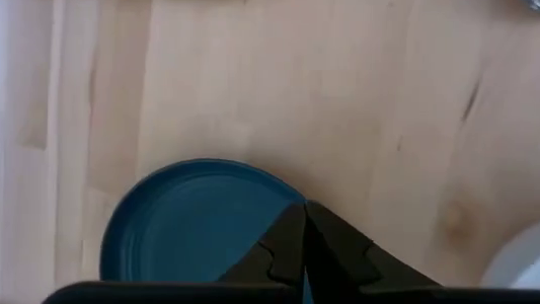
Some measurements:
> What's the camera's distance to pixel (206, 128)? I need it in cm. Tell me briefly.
Pixel (206, 128) sits 24.5 centimetres from the camera.
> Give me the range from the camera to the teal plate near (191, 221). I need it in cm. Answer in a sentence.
Looking through the camera, the teal plate near (191, 221) is about 24.1 centimetres away.
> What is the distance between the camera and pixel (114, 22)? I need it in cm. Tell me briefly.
Looking through the camera, pixel (114, 22) is about 25.4 centimetres away.
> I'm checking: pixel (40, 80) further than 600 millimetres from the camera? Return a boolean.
False
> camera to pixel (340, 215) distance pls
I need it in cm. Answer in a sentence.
In this image, the depth of pixel (340, 215) is roughly 23.0 centimetres.
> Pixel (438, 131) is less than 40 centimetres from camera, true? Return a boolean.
True
